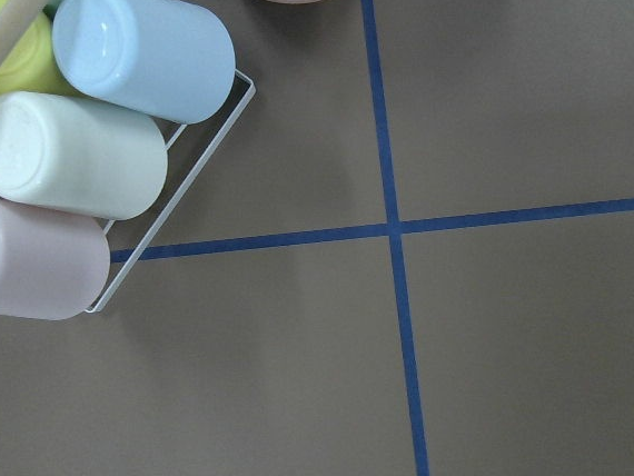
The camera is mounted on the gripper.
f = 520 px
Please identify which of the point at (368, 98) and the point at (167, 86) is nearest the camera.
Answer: the point at (167, 86)
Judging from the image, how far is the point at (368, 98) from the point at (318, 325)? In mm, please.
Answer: about 192 mm
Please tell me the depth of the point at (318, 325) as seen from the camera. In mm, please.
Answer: about 422 mm
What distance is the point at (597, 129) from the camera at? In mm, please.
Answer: about 420 mm
